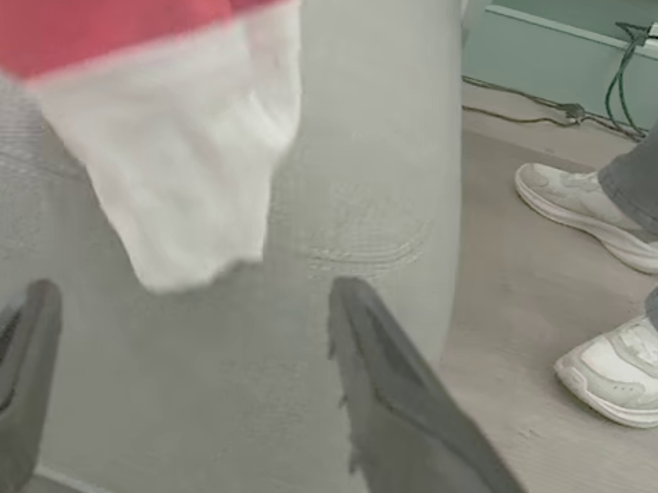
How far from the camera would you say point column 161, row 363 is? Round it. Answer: 15 inches
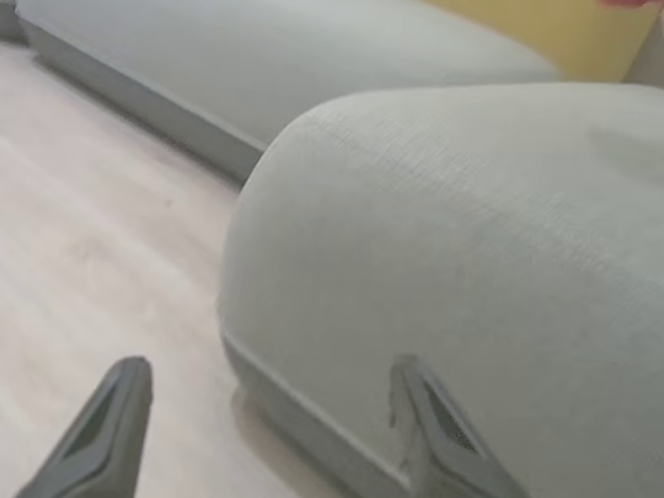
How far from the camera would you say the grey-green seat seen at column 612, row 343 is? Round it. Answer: 15 inches
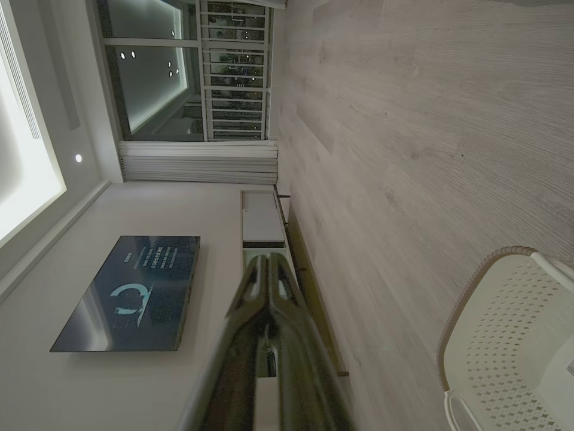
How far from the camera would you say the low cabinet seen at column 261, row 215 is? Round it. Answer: 103 inches
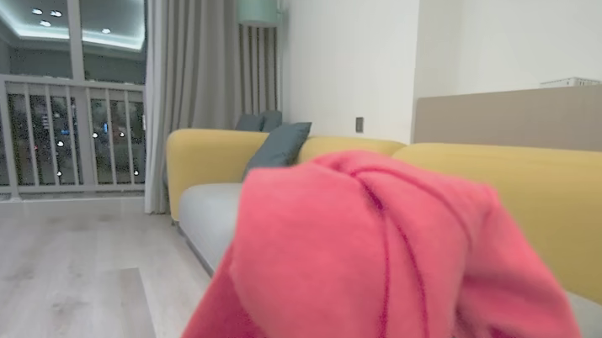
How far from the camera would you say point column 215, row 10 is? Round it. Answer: 160 inches
